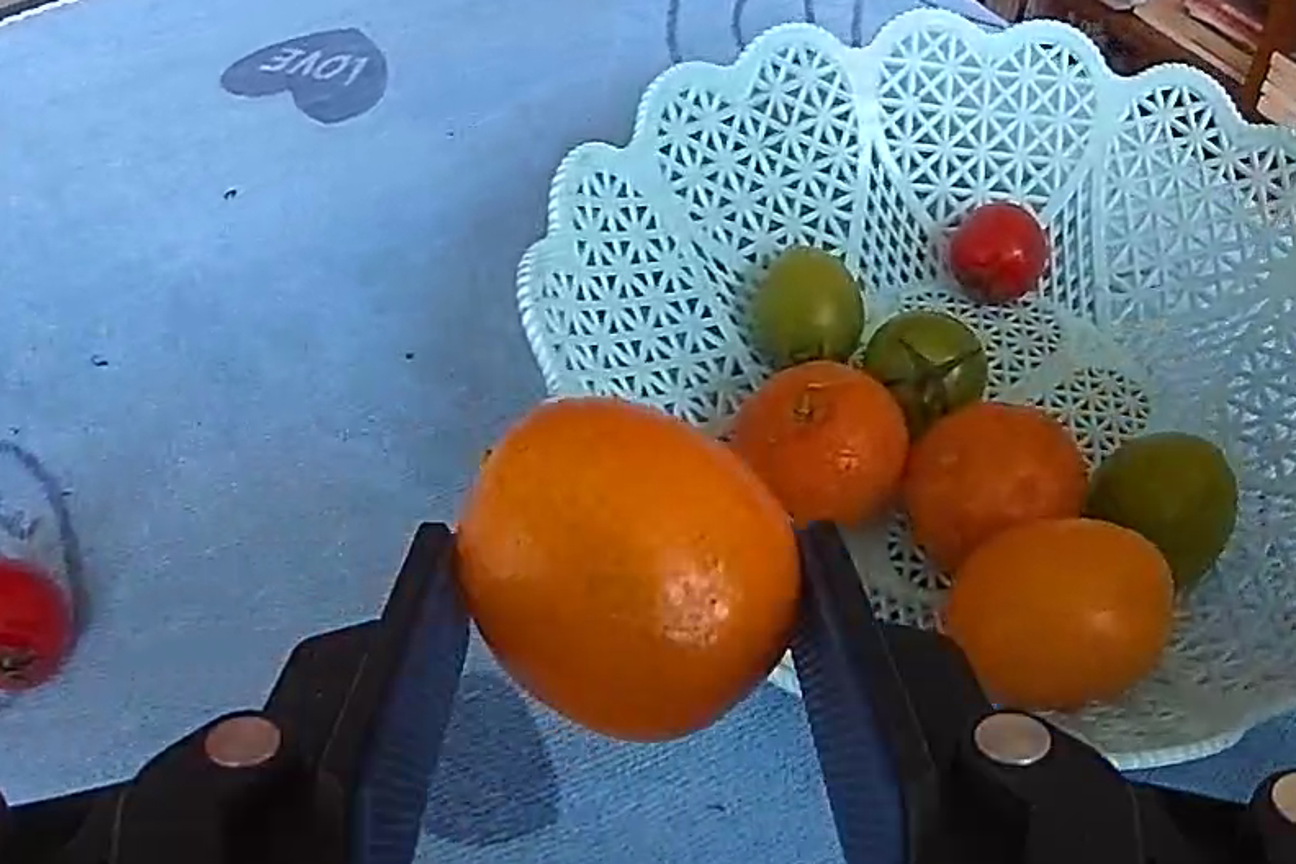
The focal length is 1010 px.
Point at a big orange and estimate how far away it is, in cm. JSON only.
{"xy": [622, 558], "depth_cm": 10.3}
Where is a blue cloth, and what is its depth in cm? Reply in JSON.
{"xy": [131, 285], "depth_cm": 27.9}
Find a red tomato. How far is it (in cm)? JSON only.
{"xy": [995, 249], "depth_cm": 26.0}
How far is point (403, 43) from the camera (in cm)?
38.9
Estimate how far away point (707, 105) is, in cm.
26.9
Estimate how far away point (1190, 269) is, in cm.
25.2
